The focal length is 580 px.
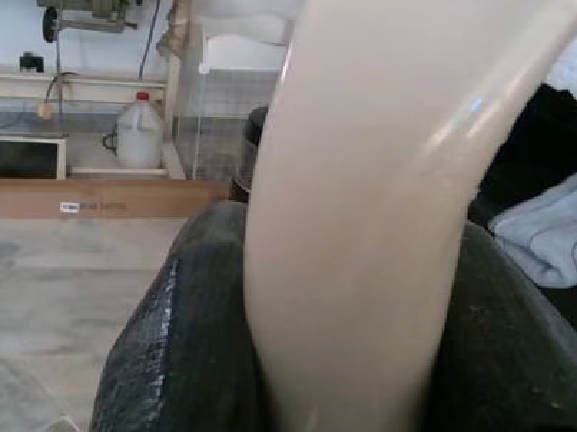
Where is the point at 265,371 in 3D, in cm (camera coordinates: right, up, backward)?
(-0.3, -1.7, -6.3)

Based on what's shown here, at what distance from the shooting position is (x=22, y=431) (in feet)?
3.017

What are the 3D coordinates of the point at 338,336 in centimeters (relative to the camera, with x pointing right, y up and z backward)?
(0.5, -1.2, -6.0)

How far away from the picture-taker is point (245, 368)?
0.199ft

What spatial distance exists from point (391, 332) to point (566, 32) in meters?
0.044

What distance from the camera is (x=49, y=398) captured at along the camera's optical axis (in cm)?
98.4

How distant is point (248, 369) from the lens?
0.061 m

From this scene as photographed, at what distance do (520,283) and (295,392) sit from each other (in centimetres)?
2.9

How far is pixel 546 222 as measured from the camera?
0.845m

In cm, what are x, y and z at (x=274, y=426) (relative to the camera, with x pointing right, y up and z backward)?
(-0.2, -2.4, -6.6)

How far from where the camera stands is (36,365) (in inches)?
40.91

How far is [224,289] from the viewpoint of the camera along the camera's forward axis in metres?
0.065

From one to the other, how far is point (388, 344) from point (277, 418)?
1.6 centimetres

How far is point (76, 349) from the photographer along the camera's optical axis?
3.588ft

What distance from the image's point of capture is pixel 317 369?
0.062m
